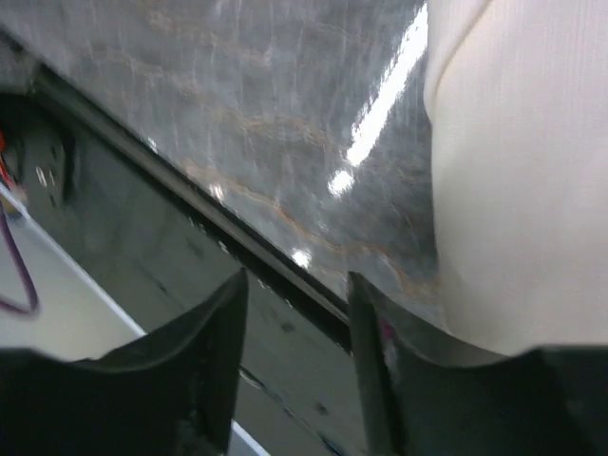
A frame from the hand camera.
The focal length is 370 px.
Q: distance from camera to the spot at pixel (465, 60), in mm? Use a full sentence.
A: The spot at pixel (465, 60) lies at roughly 119 millimeters from the camera.
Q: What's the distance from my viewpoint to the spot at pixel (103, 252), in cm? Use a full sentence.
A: The distance from the camera to the spot at pixel (103, 252) is 26.9 centimeters.
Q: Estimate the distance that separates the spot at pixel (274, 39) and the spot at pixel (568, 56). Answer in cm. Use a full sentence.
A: The straight-line distance between the spot at pixel (274, 39) and the spot at pixel (568, 56) is 10.3 centimeters.
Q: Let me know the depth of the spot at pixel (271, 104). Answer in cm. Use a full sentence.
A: The distance between the lens and the spot at pixel (271, 104) is 16.2 centimeters.
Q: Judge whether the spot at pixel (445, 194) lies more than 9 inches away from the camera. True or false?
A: False.
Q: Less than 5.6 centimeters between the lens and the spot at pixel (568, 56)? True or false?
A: False.
